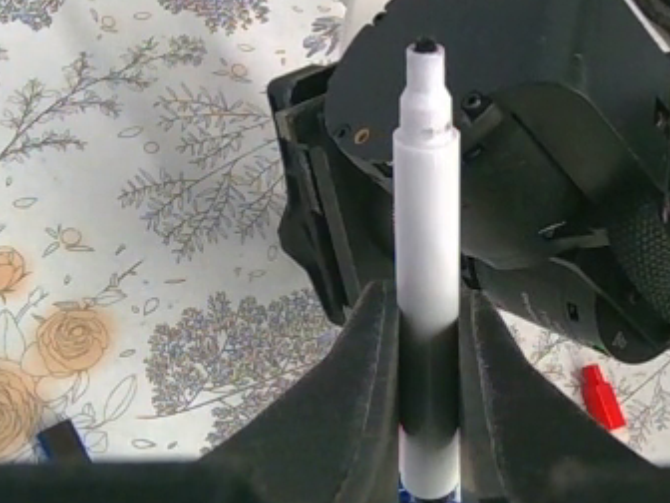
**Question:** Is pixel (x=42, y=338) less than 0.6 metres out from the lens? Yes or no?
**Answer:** Yes.

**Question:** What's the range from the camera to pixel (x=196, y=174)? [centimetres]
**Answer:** 40.6 centimetres.

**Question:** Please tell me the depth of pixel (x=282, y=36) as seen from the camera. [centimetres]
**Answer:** 44.7 centimetres.

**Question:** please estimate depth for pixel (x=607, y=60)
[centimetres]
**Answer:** 17.1 centimetres.

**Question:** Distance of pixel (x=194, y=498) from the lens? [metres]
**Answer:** 0.035 metres.

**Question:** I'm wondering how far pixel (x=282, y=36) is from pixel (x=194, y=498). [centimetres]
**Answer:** 43.0 centimetres.

